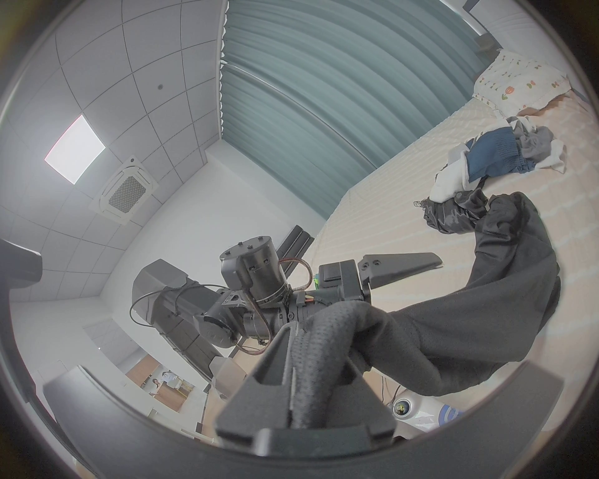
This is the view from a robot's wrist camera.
Prompt: I'd like to know which is nearer the camera: pixel (326,235) or pixel (381,226).
Response: pixel (381,226)

Prompt: If I'm looking through this camera, how far away is pixel (294,124)?
Response: 1.83 m

Prompt: Is pixel (333,240) at a shallower depth than pixel (286,170)? Return a boolean.
Response: true

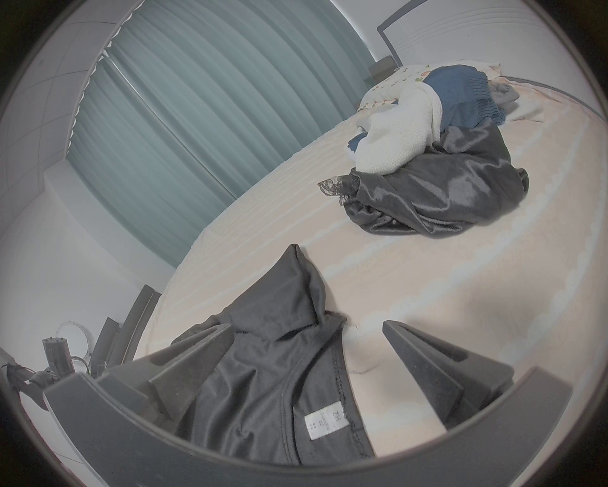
Prompt: I'd like to know which is nearer the camera: pixel (384,247) or pixel (335,107).
Response: pixel (384,247)

Prompt: If I'm looking through this camera, how far away is pixel (349,285)?
Response: 0.17 m

Prompt: Is pixel (258,246) at a shallower depth than pixel (293,184)? Return a boolean.
Response: true

